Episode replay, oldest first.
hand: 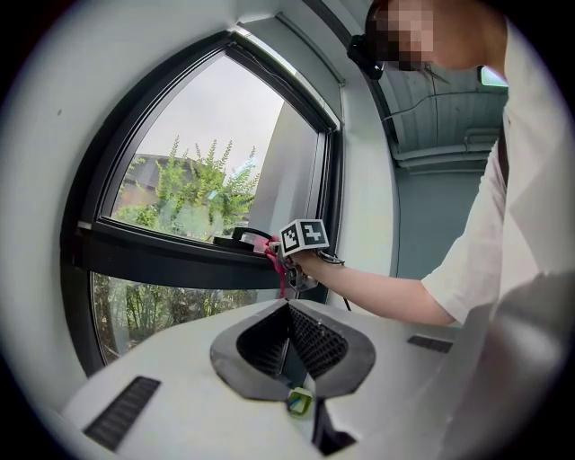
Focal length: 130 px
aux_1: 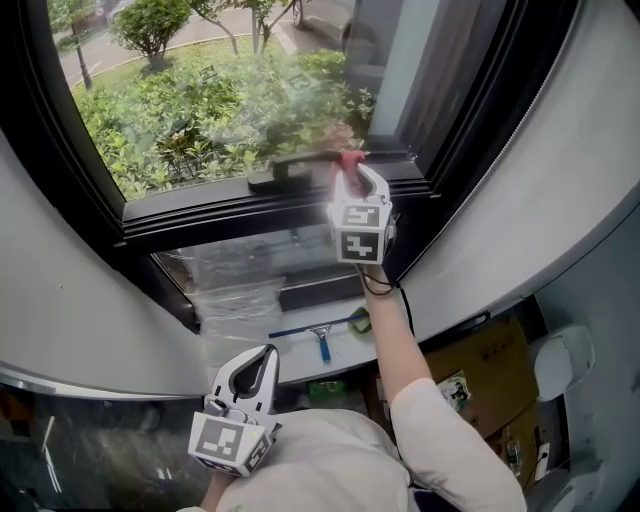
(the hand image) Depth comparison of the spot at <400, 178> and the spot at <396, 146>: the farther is the spot at <400, 178>.
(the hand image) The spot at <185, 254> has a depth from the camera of 0.23 metres.
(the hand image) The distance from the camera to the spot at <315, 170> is 0.65 metres.
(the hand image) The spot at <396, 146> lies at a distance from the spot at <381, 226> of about 1.75 metres.
